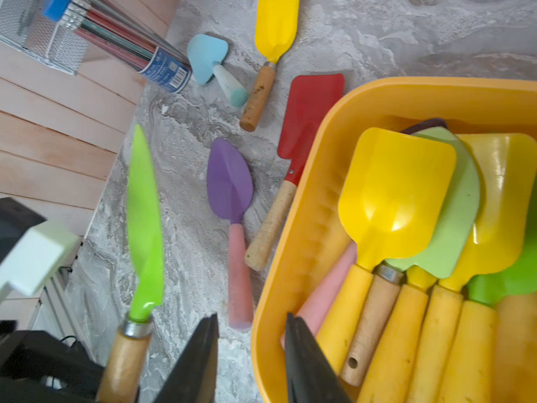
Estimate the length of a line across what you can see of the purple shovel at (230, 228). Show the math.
Actual span ≈ 19.8 cm
Edge pixels: (230, 143), (230, 325)
Apparent span = 325 - 143 = 182 px
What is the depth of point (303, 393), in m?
0.07
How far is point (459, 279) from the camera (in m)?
0.18
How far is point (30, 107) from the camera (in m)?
0.51
